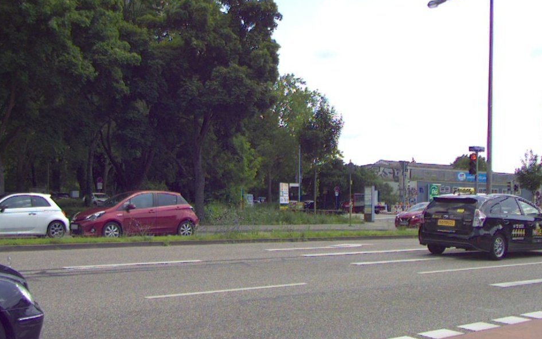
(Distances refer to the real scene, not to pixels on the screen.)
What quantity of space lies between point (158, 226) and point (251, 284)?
8446 millimetres

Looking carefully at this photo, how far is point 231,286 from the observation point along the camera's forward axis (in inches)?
328

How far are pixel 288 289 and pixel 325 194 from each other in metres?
68.8

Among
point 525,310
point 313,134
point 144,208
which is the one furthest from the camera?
point 313,134

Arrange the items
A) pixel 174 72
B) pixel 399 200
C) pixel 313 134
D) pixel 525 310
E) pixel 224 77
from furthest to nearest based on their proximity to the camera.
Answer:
pixel 399 200 > pixel 313 134 > pixel 174 72 > pixel 224 77 > pixel 525 310

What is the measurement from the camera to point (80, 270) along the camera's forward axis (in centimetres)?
935

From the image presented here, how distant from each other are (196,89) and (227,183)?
26.4 m

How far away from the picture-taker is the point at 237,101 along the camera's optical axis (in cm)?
2619

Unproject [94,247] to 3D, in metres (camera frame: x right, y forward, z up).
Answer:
(-4.15, 12.79, -1.74)

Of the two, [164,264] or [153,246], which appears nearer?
[164,264]

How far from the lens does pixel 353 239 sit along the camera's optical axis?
17.6m

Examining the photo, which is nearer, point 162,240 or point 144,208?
point 162,240

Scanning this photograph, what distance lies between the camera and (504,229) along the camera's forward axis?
586 inches

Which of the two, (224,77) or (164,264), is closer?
(164,264)

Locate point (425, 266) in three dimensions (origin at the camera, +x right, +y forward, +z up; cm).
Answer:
(295, 1172, -183)

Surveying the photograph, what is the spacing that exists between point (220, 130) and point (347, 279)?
74.9 feet

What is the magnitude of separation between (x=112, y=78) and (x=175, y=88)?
305 cm

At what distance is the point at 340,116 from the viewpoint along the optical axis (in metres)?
34.8

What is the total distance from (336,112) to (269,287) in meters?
27.0

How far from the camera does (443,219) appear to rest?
1452 cm

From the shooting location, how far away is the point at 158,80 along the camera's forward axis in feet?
87.4

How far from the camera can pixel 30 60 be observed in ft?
69.6

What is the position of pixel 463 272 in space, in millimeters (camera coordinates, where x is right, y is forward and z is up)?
(3483, 11113, -1841)
